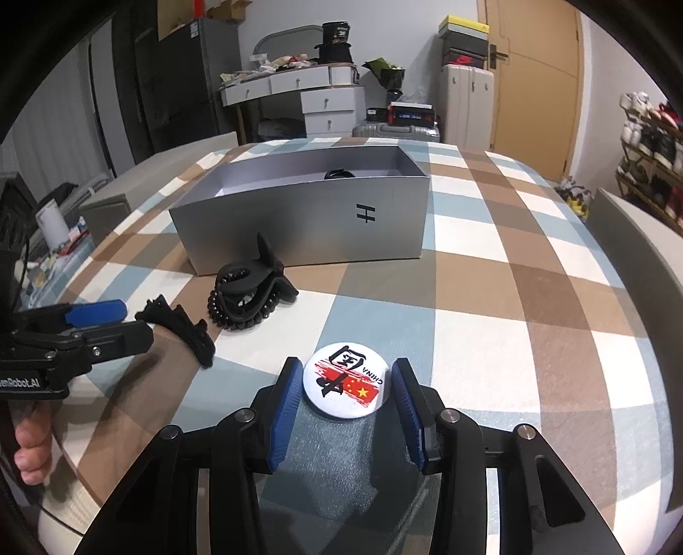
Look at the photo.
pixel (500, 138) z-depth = 59.7 inches.
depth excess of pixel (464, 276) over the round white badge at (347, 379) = 2.2 inches.
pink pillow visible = No.
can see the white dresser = Yes.
